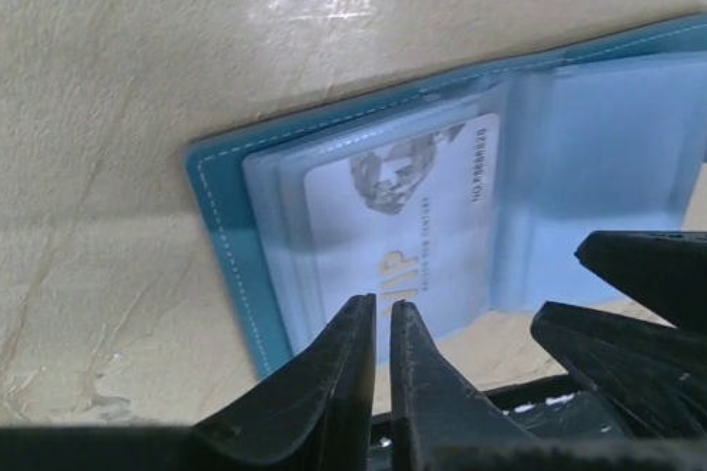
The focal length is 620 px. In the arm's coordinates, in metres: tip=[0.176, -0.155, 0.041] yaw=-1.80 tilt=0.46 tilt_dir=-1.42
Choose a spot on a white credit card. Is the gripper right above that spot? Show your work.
White credit card: pixel (400, 199)
Where the gripper would land: (350, 251)
Error right in the image: about 0.014 m
Error up in the image: about 0.014 m
Image right, in the arm's axes = (cos(yaw), sin(yaw)) = (cos(-1.80), sin(-1.80)) = (-0.227, -0.974)
Image up, in the arm's axes = (-sin(yaw), cos(yaw)) = (0.974, -0.227)
Move = error right * image right + error up * image up = 0.014 * (-0.227, -0.974) + 0.014 * (0.974, -0.227) = (0.010, -0.017) m
New position = tip + move = (0.176, -0.155) + (0.010, -0.017) = (0.186, -0.172) m
Length of the move = sqrt(0.010^2 + (-0.017)^2) = 0.01972 m
Lined up (within 0.02 m)? 0.01972 < 0.02, so yes
